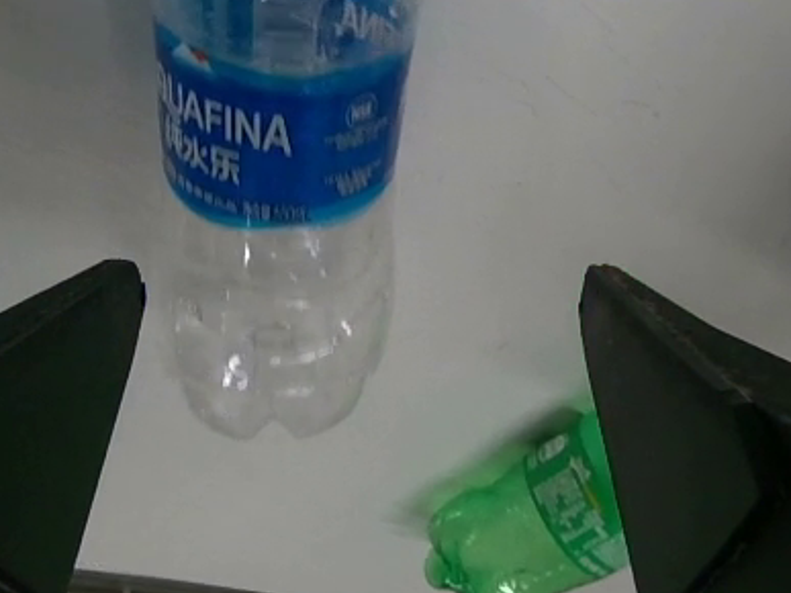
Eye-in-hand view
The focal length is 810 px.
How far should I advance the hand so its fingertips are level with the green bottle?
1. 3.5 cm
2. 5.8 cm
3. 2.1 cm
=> 3.
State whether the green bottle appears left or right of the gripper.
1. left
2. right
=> 2.
